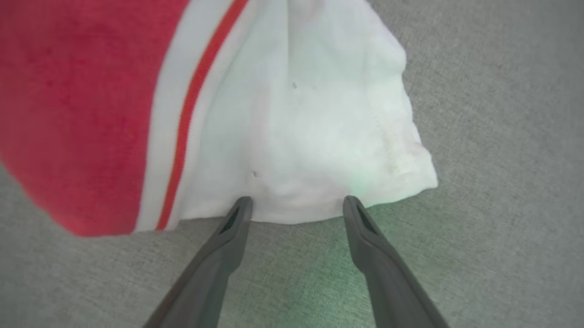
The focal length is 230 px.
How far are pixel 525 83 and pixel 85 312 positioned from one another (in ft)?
0.856

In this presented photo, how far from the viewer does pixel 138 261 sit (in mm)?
96

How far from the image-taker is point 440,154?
11.4cm

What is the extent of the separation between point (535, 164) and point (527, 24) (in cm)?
8.9

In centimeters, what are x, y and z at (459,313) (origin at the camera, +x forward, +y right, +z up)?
(11.8, 9.2, -8.2)

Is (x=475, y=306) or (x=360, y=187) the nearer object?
(x=360, y=187)

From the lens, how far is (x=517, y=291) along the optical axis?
0.124m

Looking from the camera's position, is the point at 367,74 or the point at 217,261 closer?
the point at 217,261

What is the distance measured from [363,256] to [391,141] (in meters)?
0.051

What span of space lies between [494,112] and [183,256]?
17.7 centimetres

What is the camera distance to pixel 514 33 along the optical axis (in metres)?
0.128

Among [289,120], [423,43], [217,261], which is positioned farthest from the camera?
[423,43]

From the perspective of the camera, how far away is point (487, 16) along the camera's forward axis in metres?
0.124

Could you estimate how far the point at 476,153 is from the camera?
11.8 centimetres

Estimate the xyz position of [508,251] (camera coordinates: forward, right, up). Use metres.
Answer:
(0.122, 0.123, -0.050)

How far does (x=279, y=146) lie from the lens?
0.091 meters

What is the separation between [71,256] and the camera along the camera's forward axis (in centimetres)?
9.2

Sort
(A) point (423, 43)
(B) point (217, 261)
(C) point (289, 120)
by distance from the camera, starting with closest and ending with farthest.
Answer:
1. (B) point (217, 261)
2. (C) point (289, 120)
3. (A) point (423, 43)

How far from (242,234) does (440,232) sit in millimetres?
99

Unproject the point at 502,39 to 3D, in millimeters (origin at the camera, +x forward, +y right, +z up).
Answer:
(126, 124, 73)

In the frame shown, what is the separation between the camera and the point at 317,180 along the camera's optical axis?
3.76 inches

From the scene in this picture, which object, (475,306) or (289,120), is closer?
(289,120)

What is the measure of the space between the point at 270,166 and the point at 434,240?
92 mm
